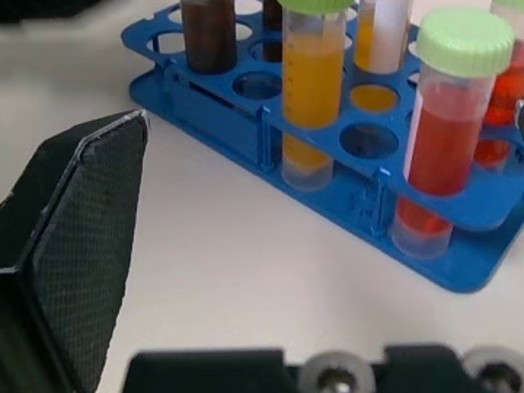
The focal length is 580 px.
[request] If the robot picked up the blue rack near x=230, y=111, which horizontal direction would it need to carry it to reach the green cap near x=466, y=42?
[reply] right
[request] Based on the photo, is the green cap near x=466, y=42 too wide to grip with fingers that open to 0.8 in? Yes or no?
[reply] yes
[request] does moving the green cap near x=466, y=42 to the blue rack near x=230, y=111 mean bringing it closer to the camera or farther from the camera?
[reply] farther
